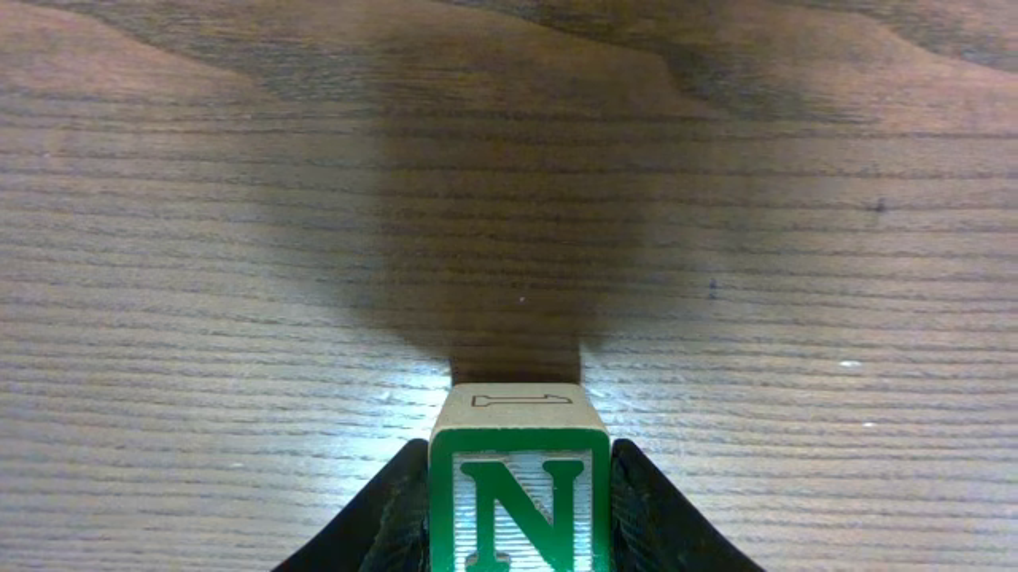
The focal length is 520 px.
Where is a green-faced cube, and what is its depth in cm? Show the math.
Position in the image: (520, 445)
Endpoints: (430, 477), (608, 477)
Span in pixels = 608 − 430 = 178 px
Physical span ≈ 2.8 cm
Depth = focal length × physical span / span in pixels = 520 × 2.8 / 178 = 8.2 cm
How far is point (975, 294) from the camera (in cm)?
11.5
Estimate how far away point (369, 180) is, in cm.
10.5
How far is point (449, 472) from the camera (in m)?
0.082
